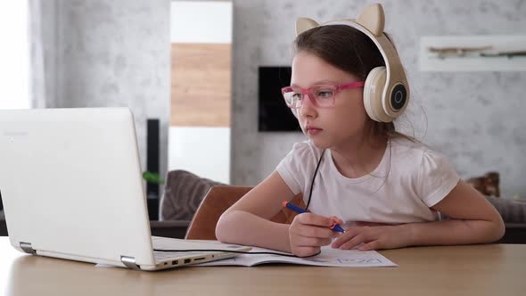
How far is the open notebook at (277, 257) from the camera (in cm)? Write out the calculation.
Opposite edges: (205, 262), (397, 265)
Real size ≈ 32.4 cm
Apparent size = √((397 − 205)² + (265 − 262)²) = 192 px
Focal length ≈ 610 px
Distance from the camera = focal length × real size / apparent size = 610 × 32.4 / 192 = 102.9 cm
